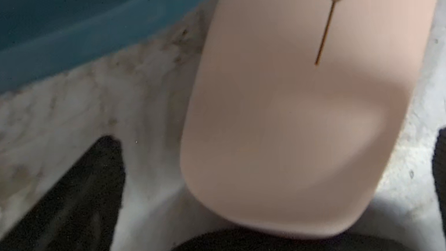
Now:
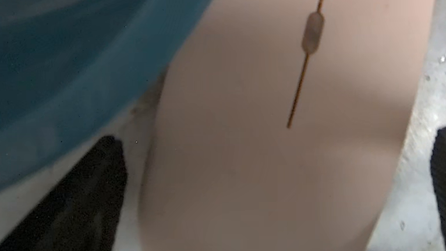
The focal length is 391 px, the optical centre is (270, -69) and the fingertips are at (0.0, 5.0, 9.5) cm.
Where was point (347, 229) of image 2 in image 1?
[360, 170]
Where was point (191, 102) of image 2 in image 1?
[231, 39]
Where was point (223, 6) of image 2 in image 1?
out of view
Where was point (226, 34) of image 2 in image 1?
out of view
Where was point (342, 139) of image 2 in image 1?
[361, 79]
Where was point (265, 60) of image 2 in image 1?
[296, 4]
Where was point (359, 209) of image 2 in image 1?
[371, 152]
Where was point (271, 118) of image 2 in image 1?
[300, 56]
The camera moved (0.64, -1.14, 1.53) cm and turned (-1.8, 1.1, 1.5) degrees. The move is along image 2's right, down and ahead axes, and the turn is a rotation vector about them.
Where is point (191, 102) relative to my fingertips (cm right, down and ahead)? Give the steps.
Match in image 1: (231, 39)
Lens distortion: small
Corrected for the turn = (231, 39) rotated by (1.8, -1.1, -1.5) degrees = (226, 27)
Disparity in y = 27 - 102 = -75 px
Pixels from centre = 27 - (-69) = 96 px
Depth = (focal length * move down - pixels from centre * move ahead) / disparity = (391 * (-1.14) - 96 * 1.53) / (-75) = (-445.74 - 146.88) / (-75) = -592.62 / (-75) = 7.9 cm
Right of the camera ~ -1.6 cm
Down from the camera ~ 3.2 cm
Offset = (right, down, depth) - fingertips = (-1.6, 3.2, 7.9) - (0.0, 5.0, 9.5) = (-1.6, -1.8, -1.6) cm
Would the fingertips close on that exact spot? no
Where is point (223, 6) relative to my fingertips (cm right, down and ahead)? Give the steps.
Match in image 1: out of view, so can't triangulate
Depth ~ 8.7 cm
Right of the camera ~ -1.0 cm
Down from the camera ~ 1.5 cm
Offset = (right, down, depth) - fingertips = (-1.0, 1.5, 8.7) - (0.0, 5.0, 9.5) = (-1.0, -3.5, -0.8) cm
Would the fingertips close on that exact spot? no
